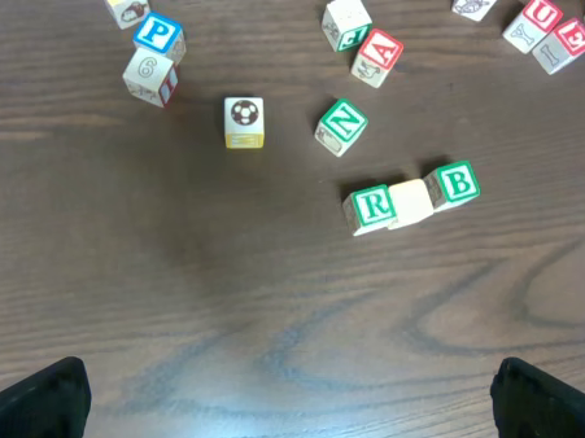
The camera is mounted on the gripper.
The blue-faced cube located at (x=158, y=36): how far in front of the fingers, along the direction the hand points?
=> 11.5 inches
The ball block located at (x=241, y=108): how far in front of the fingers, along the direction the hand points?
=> 10.4 inches
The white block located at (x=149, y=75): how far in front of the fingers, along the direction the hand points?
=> 10.7 inches
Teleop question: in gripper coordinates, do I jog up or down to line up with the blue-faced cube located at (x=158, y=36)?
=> up
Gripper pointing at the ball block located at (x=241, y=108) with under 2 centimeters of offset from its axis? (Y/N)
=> N
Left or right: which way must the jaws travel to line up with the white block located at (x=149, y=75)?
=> left
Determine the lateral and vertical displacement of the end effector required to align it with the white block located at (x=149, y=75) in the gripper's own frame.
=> 4.2 inches to the left, then 1.5 inches up
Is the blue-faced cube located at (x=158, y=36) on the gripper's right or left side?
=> left
